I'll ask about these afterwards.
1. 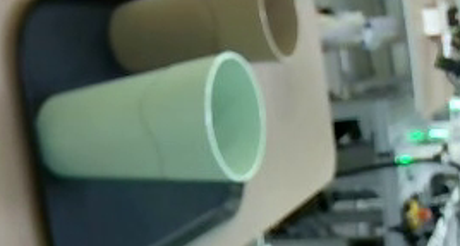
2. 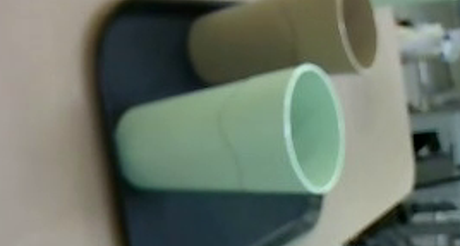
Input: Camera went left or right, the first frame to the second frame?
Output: Left.
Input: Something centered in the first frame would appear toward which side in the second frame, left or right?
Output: Right.
